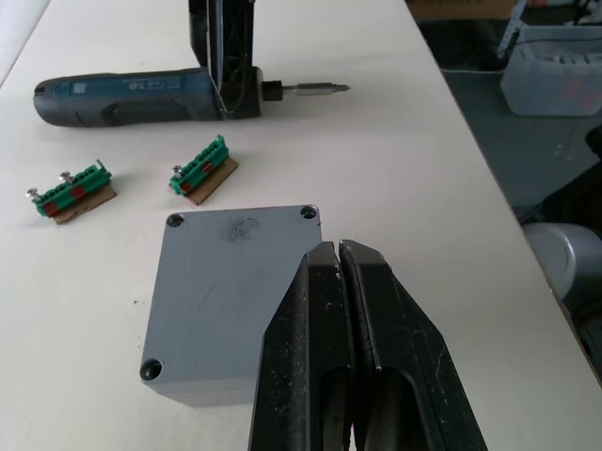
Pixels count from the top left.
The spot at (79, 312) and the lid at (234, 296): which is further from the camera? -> The spot at (79, 312)
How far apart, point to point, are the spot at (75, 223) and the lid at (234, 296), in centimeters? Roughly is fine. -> ~16 centimeters
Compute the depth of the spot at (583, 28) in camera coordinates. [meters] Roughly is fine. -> ~1.15 meters
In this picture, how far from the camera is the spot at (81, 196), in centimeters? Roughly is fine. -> ~25 centimeters
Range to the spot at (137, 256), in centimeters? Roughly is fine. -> ~23 centimeters
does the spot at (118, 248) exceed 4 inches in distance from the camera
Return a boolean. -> True
